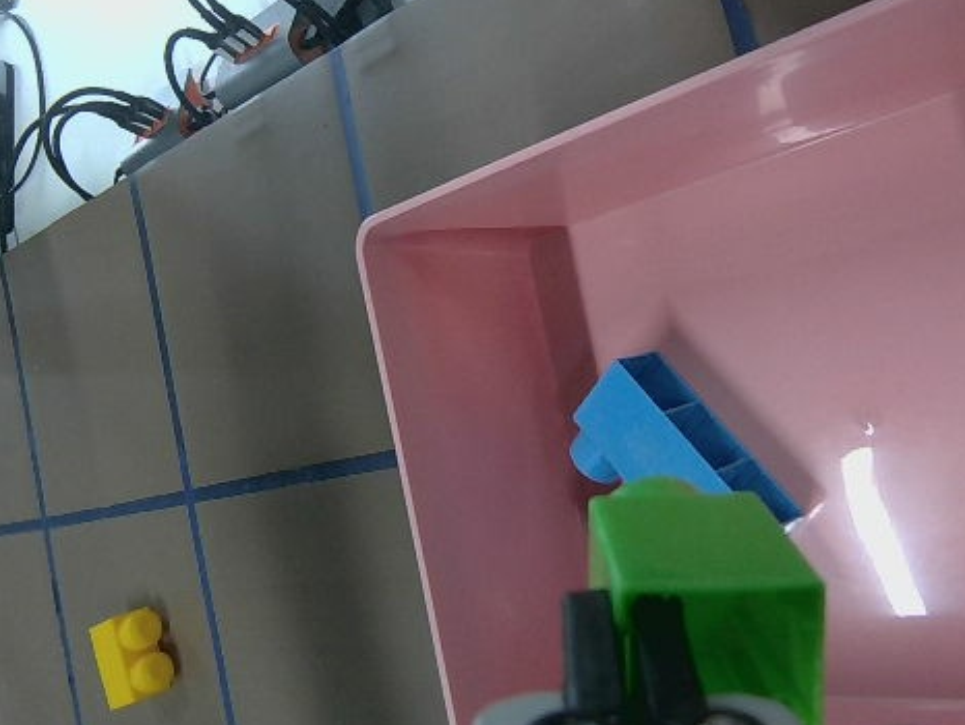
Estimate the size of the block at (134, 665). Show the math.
True size ≈ 6.2 cm
Opposite edges: (121, 615), (144, 699)
Size in pixels = √((144 - 121)² + (699 - 615)²) = 87 px
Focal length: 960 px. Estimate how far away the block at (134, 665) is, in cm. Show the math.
Distance from the camera = focal length × true size / size in pixels = 960 × 6.2 / 87 = 68.4 cm
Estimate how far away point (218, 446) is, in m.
0.66
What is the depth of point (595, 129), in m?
0.32
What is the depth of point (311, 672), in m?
0.61
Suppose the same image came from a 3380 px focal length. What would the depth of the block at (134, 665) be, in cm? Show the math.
Distance from the camera = focal length × true size / size in pixels = 3380 × 6.2 / 87 = 240.9 cm
